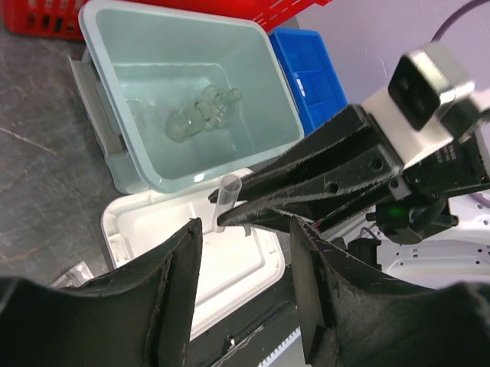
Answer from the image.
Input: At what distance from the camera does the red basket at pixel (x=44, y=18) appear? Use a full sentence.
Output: The red basket appears at a camera distance of 35.4 cm.
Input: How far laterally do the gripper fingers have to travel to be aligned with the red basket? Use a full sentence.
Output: Measured sideways from the fingers, the position of the red basket is 24.1 cm left.
